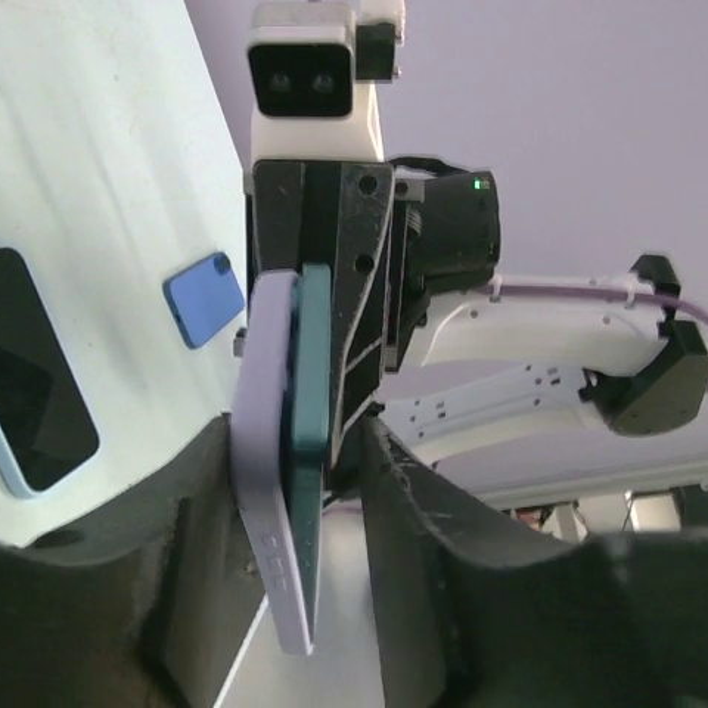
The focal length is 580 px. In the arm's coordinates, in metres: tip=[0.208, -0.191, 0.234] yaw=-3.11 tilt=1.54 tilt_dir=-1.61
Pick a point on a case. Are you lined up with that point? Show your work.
Case: pixel (267, 443)
Spot straight below the gripper: left of the picture
Error right in the picture ≈ -0.015 m (as if seen from straight overhead; perspective puts the point's pixel right of the landing spot)
Error up in the picture ≈ -0.013 m
Picture right, in the arm's axes = (cos(yaw), sin(yaw)) = (cos(-3.11), sin(-3.11)) = (-1.000, -0.032)
Picture up, in the arm's axes = (-sin(yaw), cos(yaw)) = (0.032, -1.000)
Move = error right × picture right + error up × picture up = -0.015 × (-1.000, -0.032) + (-0.013) × (0.032, -1.000) = (0.015, 0.013) m
New position = tip + move = (0.208, -0.191) + (0.015, 0.013) = (0.223, -0.178) m
Length of the move = √(0.015² + 0.013²) = 0.01985 m
Lined up (within 0.02 m)? 0.01985 < 0.02, so yes
